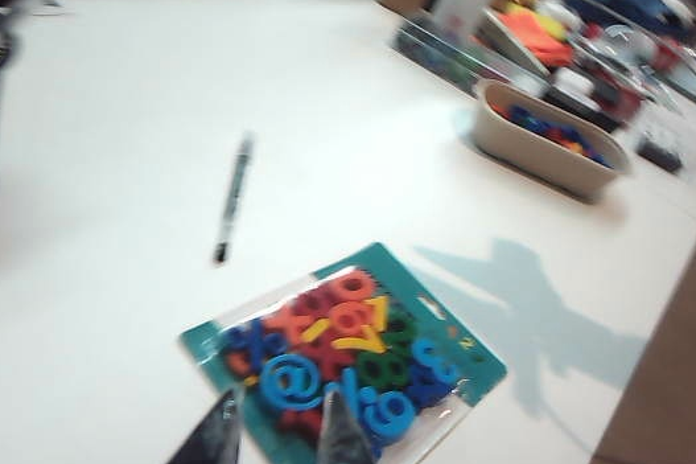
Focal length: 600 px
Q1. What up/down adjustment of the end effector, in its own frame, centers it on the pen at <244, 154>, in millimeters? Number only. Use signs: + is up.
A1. -139

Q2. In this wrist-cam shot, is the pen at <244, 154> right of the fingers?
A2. nope

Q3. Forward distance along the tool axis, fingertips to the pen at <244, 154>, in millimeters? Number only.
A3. 366

